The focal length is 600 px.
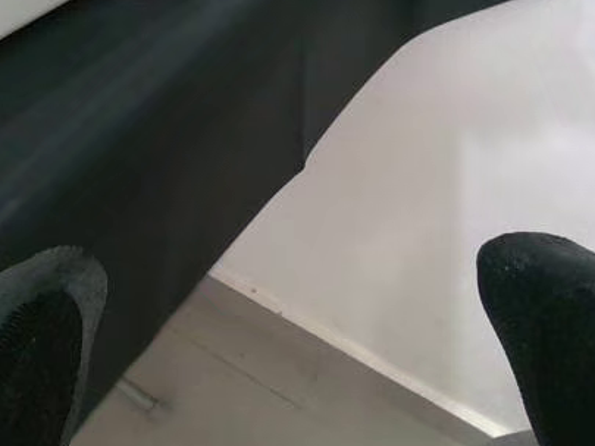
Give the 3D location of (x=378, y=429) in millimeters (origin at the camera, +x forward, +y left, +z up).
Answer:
(874, -112, -291)

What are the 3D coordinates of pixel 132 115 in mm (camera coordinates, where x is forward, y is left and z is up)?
(202, 56, 37)

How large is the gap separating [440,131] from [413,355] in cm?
41.3

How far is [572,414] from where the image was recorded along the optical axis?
8.2 cm

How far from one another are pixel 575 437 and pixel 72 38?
0.671 feet

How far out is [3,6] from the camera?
19.9cm

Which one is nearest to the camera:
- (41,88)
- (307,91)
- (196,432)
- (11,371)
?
(11,371)

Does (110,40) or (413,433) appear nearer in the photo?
(110,40)

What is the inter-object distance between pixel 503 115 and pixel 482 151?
0.151ft

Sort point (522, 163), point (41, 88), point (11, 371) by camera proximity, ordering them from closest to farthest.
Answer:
point (11, 371) < point (41, 88) < point (522, 163)

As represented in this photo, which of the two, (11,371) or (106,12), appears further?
(106,12)

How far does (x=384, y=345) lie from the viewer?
89.6 cm

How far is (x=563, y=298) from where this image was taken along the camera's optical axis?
8.5 centimetres

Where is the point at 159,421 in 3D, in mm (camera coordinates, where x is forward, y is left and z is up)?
(859, 198, -284)

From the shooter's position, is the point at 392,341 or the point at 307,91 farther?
the point at 392,341

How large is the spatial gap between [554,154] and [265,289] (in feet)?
1.796

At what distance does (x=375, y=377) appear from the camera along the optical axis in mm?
915

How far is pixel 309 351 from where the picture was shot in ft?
3.059

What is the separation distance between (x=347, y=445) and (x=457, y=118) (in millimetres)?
517

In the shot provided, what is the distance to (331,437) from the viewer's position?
863 mm

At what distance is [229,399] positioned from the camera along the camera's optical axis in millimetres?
884

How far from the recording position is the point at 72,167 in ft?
0.612

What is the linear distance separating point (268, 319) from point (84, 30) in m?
0.774
